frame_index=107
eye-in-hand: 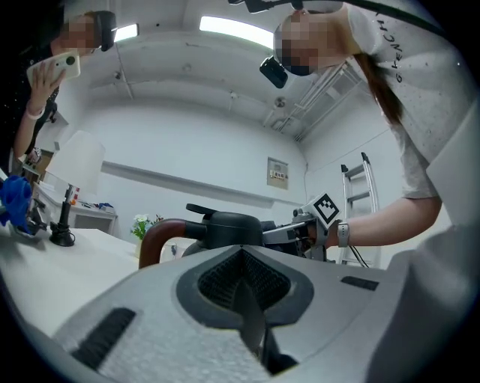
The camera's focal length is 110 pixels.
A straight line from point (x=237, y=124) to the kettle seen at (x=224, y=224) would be 8.1 feet long.
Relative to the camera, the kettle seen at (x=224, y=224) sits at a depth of 0.4 feet.
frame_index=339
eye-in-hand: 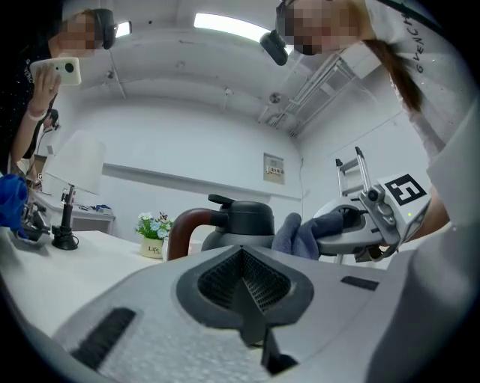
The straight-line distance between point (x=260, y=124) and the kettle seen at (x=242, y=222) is 9.1 feet.
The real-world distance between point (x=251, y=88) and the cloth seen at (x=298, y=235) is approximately 8.6 feet.
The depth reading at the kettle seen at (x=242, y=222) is 0.5 feet.
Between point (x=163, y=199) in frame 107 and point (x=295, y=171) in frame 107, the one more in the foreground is point (x=163, y=199) in frame 107.
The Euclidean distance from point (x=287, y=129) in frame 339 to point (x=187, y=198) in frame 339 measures 9.5 feet.
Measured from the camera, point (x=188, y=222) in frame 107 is 0.4 feet away.
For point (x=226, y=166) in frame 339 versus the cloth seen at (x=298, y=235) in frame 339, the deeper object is point (x=226, y=166) in frame 339.
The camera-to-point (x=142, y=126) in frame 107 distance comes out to 5.0 feet.
